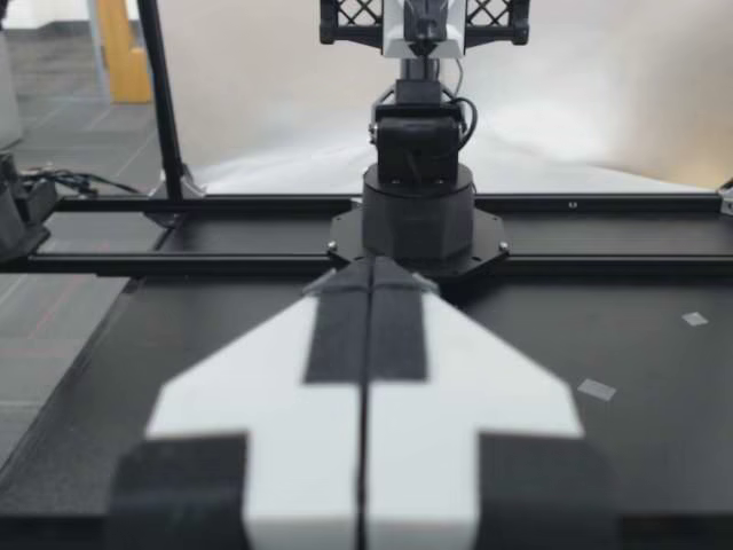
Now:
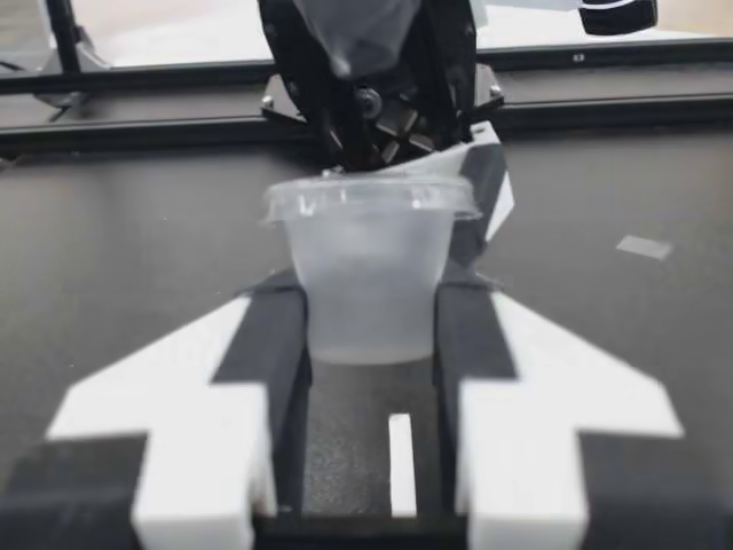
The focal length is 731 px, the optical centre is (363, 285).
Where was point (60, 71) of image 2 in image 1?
[166, 197]
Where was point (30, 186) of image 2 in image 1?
[160, 309]
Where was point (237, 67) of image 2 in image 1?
[305, 199]
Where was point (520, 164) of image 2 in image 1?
[514, 306]
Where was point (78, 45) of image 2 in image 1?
[182, 178]
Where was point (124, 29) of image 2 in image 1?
[215, 162]
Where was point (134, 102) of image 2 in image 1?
[225, 227]
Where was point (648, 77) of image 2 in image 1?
[626, 225]
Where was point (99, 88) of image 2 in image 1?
[195, 210]
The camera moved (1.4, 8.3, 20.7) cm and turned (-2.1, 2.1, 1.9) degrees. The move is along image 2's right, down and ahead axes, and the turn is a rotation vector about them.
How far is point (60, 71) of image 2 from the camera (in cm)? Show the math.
Match in image 1: (166, 197)
Lens distortion: small
With the camera's turn undone = (166, 197) rotated by (2.1, -2.1, -1.9) degrees = (133, 176)
Disparity in y = 176 - 71 = 105 px
Pixels from centre = 176 - 285 = -109 px
Depth = (focal length × move down - pixels from centre × move ahead) / disparity = (731 × 8.3 - (-109) × 20.7) / 105 = (6067.3 - (-2256.3)) / 105 = 8323.6 / 105 = 79.3 cm
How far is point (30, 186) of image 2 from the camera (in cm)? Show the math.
Match in image 1: (160, 309)
Lens distortion: small
With the camera's turn undone = (160, 309) rotated by (2.1, -2.1, -1.9) degrees = (131, 290)
Disparity in y = 290 - 186 = 104 px
Pixels from centre = 290 - 285 = 5 px
Depth = (focal length × move down - pixels from centre × move ahead) / disparity = (731 × 8.3 - 5 × 20.7) / 104 = (6067.3 - 103.5) / 104 = 5963.8 / 104 = 57.3 cm
